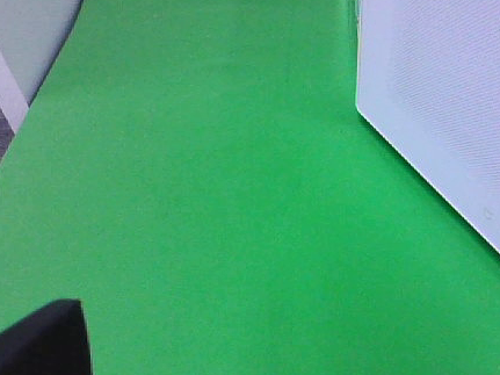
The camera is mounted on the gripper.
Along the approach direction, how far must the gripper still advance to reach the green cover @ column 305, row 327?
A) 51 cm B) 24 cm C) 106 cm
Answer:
B
